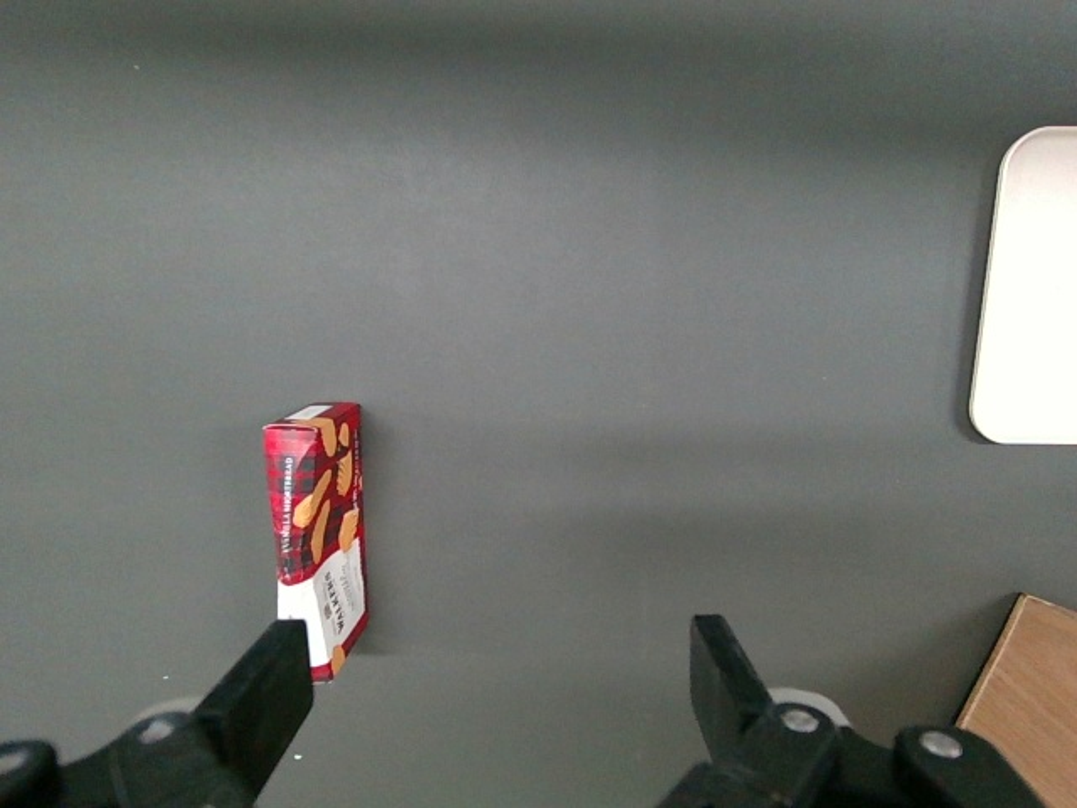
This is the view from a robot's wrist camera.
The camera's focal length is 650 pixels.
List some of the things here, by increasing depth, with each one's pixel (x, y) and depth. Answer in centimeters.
red cookie box: [313, 455]; 45.5 cm
brown wooden block: [1023, 701]; 53.4 cm
white plastic tray: [1023, 391]; 54.7 cm

